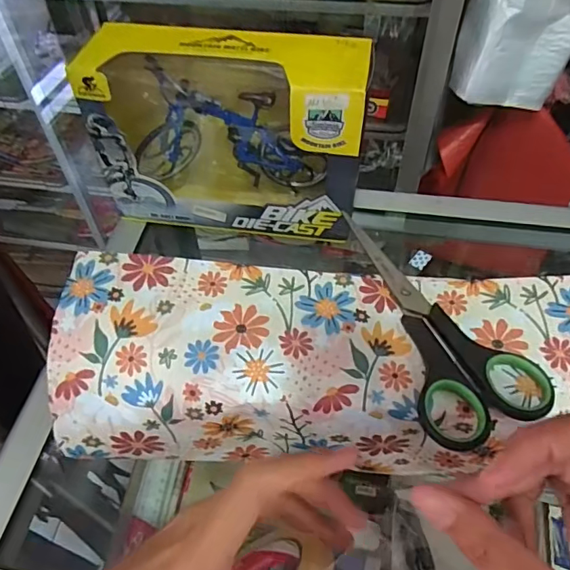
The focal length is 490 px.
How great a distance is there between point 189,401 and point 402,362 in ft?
0.365

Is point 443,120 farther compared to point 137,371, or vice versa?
point 443,120

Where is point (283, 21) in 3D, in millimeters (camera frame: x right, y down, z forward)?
(-2, -638, 1179)

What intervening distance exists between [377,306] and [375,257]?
0.115 ft

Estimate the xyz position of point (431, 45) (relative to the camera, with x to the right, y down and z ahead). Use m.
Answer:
(0.224, -0.367, 0.746)

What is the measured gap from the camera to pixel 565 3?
71.8cm

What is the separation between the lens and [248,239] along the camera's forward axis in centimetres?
136.0

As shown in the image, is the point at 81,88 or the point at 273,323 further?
the point at 81,88

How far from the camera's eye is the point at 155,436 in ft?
0.867

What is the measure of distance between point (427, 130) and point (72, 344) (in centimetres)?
76.3

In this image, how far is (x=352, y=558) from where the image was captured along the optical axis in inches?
17.71

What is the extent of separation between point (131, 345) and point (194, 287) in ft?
0.153

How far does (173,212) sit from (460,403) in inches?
11.89

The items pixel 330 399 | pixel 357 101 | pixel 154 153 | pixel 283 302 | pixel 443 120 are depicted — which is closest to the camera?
pixel 330 399

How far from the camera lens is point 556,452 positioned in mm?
157

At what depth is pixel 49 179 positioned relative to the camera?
1.249 meters

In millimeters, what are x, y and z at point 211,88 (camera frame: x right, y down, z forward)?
(-57, -151, 375)

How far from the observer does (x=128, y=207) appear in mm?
443

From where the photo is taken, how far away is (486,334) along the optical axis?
0.852ft

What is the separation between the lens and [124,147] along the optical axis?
39.0cm

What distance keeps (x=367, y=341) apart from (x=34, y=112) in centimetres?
107.4

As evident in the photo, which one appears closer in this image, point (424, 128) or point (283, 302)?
point (283, 302)

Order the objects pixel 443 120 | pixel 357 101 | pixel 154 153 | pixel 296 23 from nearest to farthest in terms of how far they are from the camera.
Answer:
1. pixel 357 101
2. pixel 154 153
3. pixel 443 120
4. pixel 296 23
